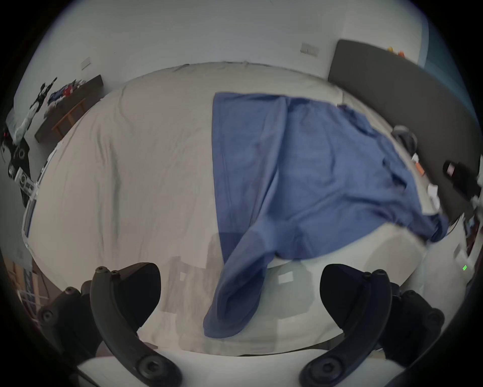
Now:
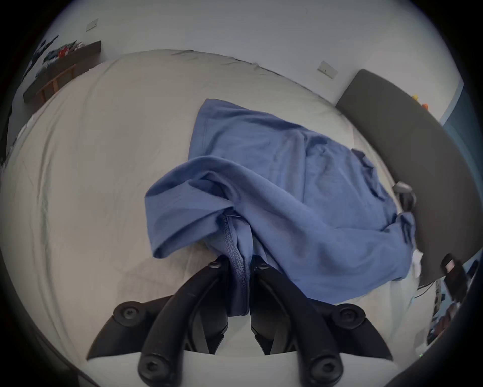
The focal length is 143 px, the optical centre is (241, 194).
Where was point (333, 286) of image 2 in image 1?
[325, 167]
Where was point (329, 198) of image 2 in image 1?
[311, 127]
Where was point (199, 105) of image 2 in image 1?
[213, 97]
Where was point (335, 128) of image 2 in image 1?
[322, 94]
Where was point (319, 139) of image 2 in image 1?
[301, 100]
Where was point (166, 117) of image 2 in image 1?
[194, 105]
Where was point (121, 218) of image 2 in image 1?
[183, 145]
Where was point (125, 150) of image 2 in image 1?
[176, 122]
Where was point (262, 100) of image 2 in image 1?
[255, 86]
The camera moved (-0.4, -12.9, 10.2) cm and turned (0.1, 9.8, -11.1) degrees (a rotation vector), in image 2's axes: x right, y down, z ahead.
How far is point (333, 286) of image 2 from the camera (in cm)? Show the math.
Match in image 1: (325, 167)
Lens distortion: too large to triangulate
Depth by eye ~ 12.4 cm
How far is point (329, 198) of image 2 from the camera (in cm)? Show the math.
Match in image 1: (311, 127)
Lens distortion: too large to triangulate
Depth by eye ~ 19.9 cm
